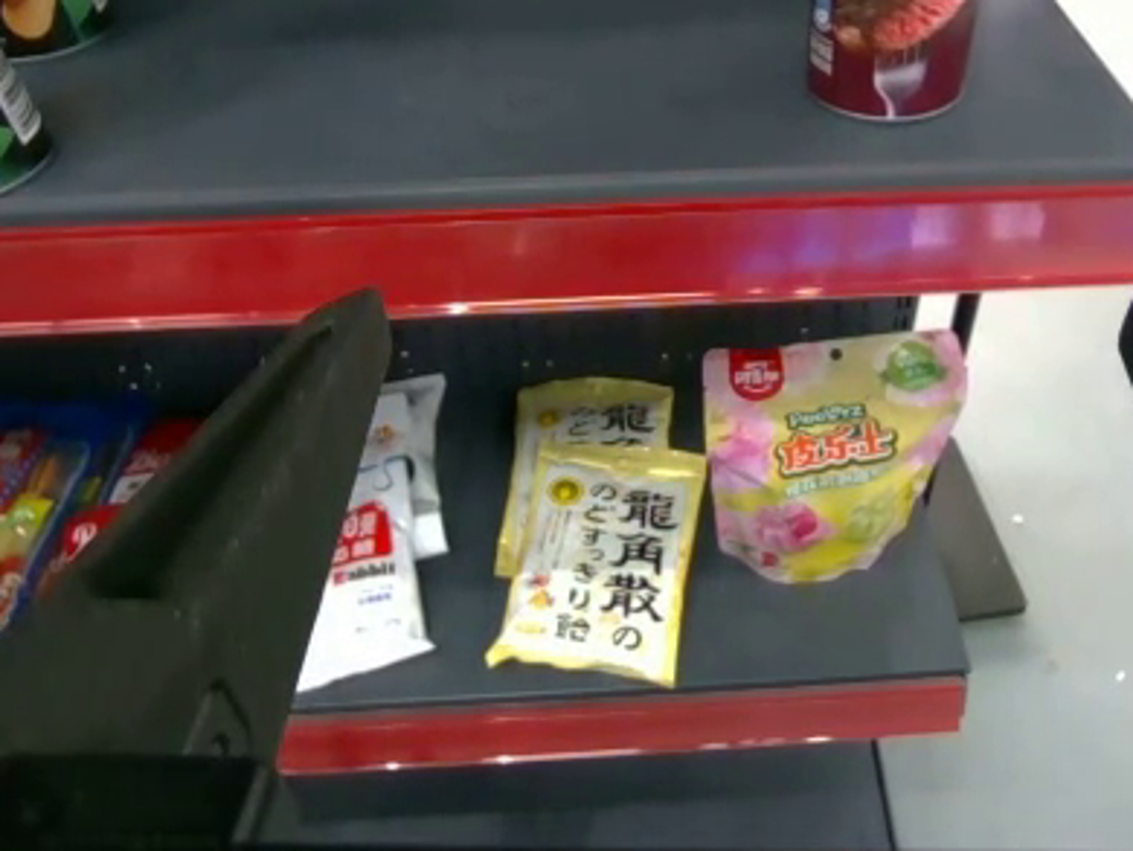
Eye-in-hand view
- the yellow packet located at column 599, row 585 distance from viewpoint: 71.1 cm
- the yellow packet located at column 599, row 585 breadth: 12.3 cm
